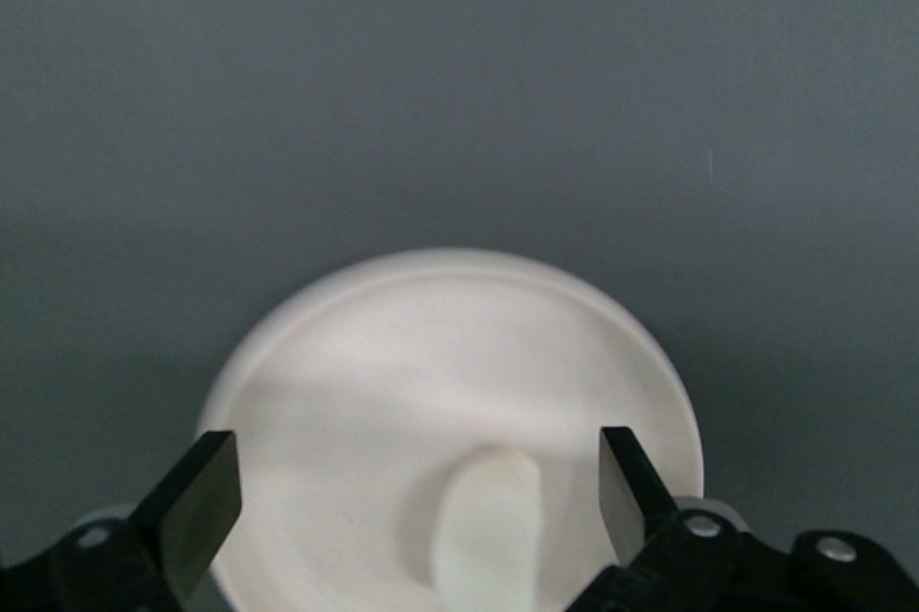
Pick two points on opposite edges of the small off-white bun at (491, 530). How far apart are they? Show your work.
Physical size ≈ 4.7 cm
Edges: (435, 530), (542, 530)
Apparent size = 542 − 435 = 107 px
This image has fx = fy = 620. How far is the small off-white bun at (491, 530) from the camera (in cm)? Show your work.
Depth = focal length × physical size ÷ apparent size = 620 × 4.7 ÷ 107 = 27.2 cm
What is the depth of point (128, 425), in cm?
26.3
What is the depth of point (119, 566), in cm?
9.9
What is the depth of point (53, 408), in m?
0.260
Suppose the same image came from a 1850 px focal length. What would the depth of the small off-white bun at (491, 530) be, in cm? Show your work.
Depth = focal length × physical size ÷ apparent size = 1850 × 4.7 ÷ 107 = 81.3 cm
